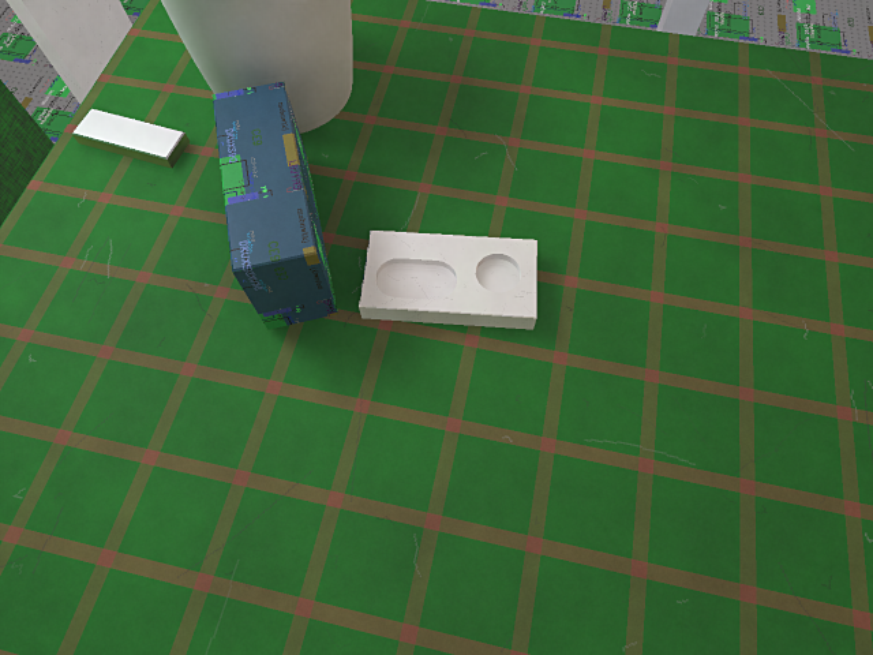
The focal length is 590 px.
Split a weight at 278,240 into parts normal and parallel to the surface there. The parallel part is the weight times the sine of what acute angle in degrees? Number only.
0

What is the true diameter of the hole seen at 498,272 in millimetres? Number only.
23

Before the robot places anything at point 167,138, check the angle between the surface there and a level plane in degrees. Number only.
0

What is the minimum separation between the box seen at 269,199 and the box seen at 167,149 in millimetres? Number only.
42

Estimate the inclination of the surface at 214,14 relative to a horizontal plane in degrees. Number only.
89

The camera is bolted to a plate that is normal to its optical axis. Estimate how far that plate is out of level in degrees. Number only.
26

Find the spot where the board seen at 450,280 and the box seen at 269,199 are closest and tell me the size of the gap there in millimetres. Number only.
12

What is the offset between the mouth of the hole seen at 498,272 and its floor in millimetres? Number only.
5

